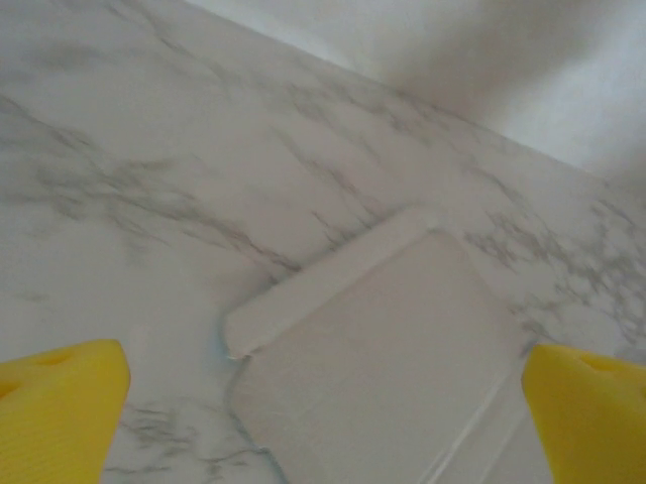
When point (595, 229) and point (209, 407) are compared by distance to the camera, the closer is point (209, 407).
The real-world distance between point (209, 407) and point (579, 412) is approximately 0.184 metres.
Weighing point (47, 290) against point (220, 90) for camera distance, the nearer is point (47, 290).
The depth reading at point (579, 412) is 0.075 metres.
